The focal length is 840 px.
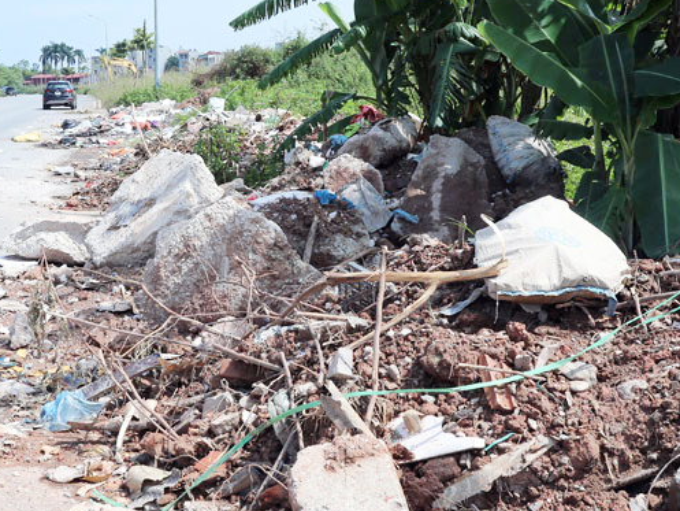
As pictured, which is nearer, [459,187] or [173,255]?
[173,255]

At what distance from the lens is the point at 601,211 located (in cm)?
647

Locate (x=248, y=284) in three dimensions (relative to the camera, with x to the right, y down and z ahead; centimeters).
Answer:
(-57, 18, 515)

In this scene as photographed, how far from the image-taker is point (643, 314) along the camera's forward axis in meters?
4.43

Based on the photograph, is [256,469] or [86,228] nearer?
[256,469]

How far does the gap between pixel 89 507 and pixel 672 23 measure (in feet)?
19.8

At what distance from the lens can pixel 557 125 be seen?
7.62 meters

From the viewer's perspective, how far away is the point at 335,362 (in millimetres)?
4159

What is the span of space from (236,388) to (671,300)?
2230mm

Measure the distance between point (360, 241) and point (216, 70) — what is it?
111 feet

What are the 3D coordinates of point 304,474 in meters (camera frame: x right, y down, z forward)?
(-0.14, 0.85, 3.30)

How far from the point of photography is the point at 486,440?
3.60 meters

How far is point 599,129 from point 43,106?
40.0 m

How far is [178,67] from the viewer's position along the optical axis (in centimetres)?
5416

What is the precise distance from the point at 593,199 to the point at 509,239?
105 inches

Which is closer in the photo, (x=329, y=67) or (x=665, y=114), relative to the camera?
(x=665, y=114)

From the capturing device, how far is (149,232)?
7.44 m

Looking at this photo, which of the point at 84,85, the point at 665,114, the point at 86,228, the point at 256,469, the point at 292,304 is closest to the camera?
the point at 256,469

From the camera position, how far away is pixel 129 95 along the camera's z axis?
37.3m

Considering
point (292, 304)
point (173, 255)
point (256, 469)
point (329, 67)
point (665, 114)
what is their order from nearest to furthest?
1. point (256, 469)
2. point (292, 304)
3. point (173, 255)
4. point (665, 114)
5. point (329, 67)

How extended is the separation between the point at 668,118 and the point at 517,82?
275cm

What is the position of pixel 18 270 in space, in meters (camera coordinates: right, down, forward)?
(-2.99, 0.14, 7.50)

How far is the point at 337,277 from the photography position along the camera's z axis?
181 inches
